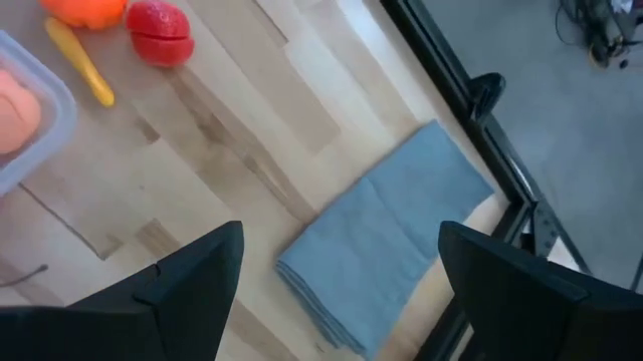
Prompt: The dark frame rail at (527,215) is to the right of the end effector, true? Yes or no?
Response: yes

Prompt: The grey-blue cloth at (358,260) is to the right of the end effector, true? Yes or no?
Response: yes

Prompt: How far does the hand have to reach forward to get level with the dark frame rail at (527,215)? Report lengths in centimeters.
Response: roughly 27.7cm

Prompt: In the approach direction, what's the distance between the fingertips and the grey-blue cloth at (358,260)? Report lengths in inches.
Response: roughly 6.7in

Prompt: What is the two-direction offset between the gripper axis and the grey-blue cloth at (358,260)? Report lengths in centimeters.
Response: right by 2.4cm; down by 12.6cm

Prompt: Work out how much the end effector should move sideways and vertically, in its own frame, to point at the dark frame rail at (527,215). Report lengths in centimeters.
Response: right by 25.2cm; down by 13.3cm

